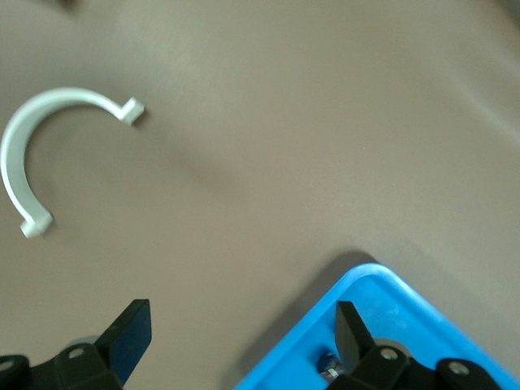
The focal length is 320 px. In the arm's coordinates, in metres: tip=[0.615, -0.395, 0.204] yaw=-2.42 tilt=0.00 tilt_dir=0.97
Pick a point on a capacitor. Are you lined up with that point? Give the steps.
Capacitor: pixel (327, 366)
Where the gripper would land: (255, 235)
Gap right in the picture ≈ 0.081 m
Gap up in the picture ≈ -0.154 m
Picture right, in the arm's axes = (cos(yaw), sin(yaw)) = (cos(-2.42), sin(-2.42)) = (-0.751, -0.661)
Picture up, in the arm's axes = (-sin(yaw), cos(yaw)) = (0.661, -0.751)
Move = gap right × picture right + gap up × picture up = 0.081 × (-0.751, -0.661) + (-0.154) × (0.661, -0.751) = (-0.163, 0.062) m
New position = tip + move = (0.615, -0.395) + (-0.163, 0.062) = (0.452, -0.333) m
Distance to move = √((-0.163)² + 0.062²) = 0.174 m
Lined up (within 0.02 m)? 0.174 ≥ 0.02, so no
